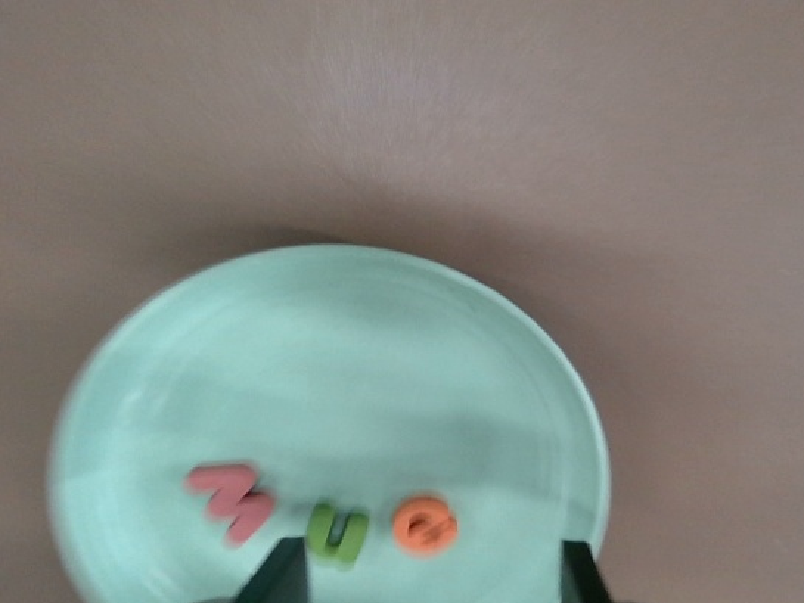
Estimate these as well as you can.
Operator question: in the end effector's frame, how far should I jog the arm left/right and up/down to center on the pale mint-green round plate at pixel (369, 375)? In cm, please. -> Left by 2.9 cm and up by 4.6 cm
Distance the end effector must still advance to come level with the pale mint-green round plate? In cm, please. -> 6.2 cm
